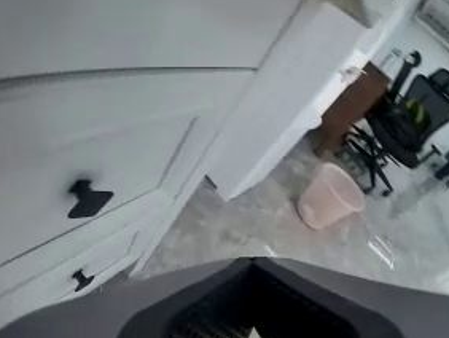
From the viewpoint of this photo, the pink bin is 1038 mm away.
Width-wise, the pink bin comes in at 222 mm.
